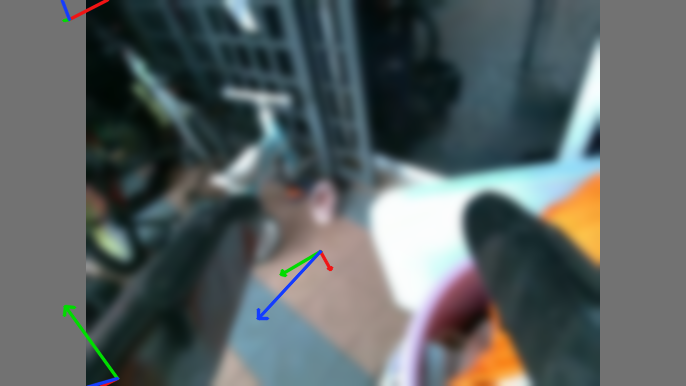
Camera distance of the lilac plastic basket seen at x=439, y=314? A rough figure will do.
approx. 30 cm
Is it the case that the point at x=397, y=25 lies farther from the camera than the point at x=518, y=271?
yep
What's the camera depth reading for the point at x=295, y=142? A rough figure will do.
approx. 136 cm
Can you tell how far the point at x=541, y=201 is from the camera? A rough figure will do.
approx. 33 cm
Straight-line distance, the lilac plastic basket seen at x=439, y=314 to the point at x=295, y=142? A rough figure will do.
approx. 114 cm
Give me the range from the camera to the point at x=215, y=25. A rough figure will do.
approx. 128 cm
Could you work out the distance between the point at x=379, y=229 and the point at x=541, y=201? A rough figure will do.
approx. 17 cm
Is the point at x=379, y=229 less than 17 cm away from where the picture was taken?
nope
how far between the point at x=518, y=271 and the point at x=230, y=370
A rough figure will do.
approx. 102 cm
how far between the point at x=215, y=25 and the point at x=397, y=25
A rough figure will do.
approx. 75 cm
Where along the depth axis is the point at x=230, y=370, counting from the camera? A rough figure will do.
approx. 90 cm
